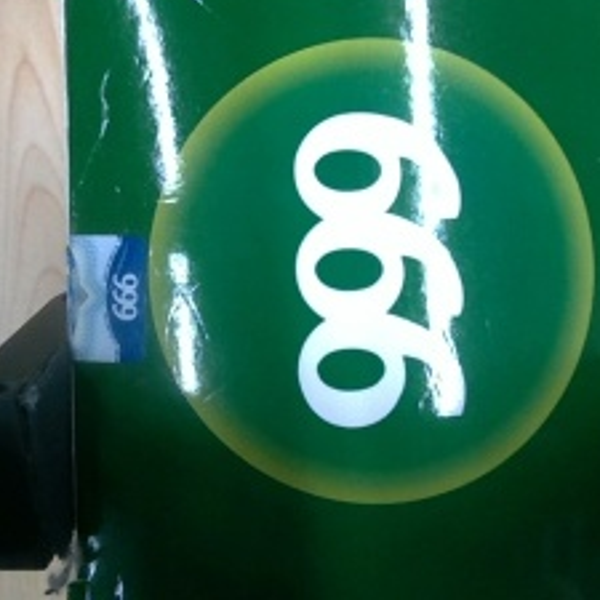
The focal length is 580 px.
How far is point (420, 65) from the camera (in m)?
0.074
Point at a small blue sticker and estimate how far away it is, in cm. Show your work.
Pixel: (105, 257)
Edge pixels: (108, 236), (108, 361)
Size in pixels = 361 − 236 = 125 px
True size ≈ 1.6 cm
Depth = focal length × true size ÷ size in pixels = 580 × 1.6 ÷ 125 = 7.4 cm
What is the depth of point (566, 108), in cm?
7.5
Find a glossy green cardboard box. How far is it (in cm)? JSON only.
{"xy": [361, 126], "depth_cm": 7.4}
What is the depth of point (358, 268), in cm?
7.5
